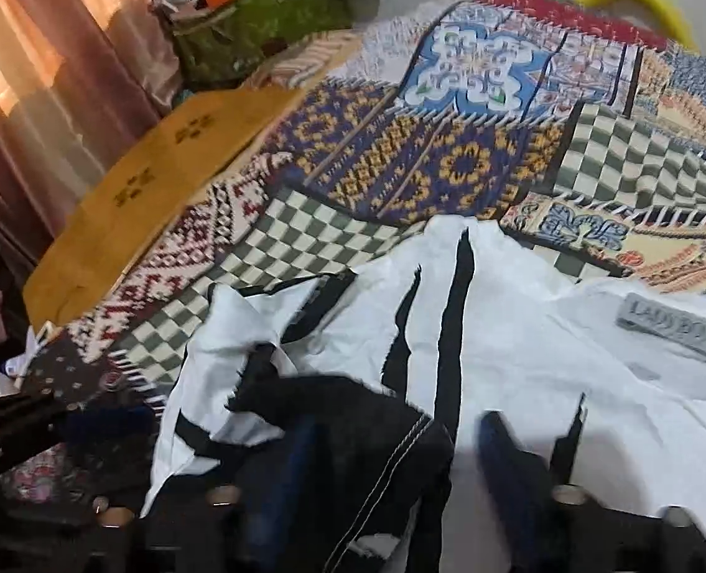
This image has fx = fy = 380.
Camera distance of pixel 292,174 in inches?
12.5 inches
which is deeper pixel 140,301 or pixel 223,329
Pixel 140,301
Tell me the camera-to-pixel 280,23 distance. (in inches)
40.8 inches
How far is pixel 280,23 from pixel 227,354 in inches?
51.2 inches
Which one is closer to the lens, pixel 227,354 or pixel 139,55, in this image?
Pixel 227,354
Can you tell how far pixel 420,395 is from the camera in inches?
4.8 inches
